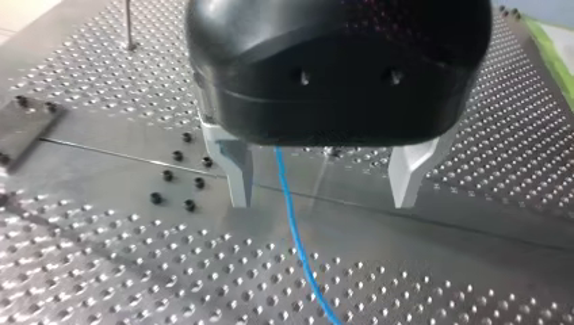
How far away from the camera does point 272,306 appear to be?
31.7 centimetres

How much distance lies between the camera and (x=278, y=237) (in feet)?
1.202

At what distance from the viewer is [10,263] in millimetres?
304

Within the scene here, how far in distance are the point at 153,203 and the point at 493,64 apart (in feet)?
2.067

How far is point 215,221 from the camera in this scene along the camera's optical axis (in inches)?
14.40

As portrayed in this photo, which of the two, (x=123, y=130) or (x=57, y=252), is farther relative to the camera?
(x=123, y=130)

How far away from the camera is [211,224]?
363mm

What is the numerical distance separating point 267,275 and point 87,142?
0.736 ft

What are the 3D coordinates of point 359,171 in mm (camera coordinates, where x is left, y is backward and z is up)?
(-76, -451, 0)

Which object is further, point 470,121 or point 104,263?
point 470,121

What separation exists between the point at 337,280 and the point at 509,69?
57.1cm

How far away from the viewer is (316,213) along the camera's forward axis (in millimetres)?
395

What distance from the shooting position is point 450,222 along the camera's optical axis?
0.419 metres

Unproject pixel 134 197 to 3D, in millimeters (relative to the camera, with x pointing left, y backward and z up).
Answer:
(139, -369, -23)

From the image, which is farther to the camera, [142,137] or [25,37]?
[25,37]

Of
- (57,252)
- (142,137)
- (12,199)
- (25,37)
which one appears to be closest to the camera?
(57,252)

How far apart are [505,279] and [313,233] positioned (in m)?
0.181

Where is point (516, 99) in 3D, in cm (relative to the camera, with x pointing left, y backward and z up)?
(-35.0, -64.0, 11.2)

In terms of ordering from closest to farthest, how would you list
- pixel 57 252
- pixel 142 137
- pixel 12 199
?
1. pixel 57 252
2. pixel 12 199
3. pixel 142 137

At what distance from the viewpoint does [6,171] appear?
0.362m

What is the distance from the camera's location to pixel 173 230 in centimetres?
35.1

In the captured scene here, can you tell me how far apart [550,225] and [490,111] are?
0.691 feet

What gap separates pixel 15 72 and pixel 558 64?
0.874m
